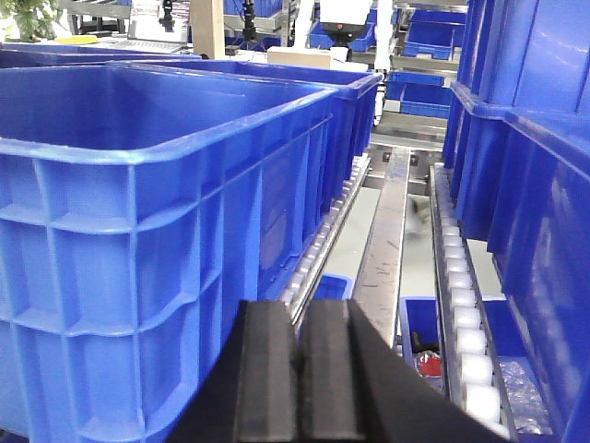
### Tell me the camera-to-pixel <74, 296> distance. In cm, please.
Around 18.8 cm.

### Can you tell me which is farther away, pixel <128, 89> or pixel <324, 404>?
Pixel <128, 89>.

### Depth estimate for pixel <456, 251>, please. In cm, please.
Around 52.2 cm.

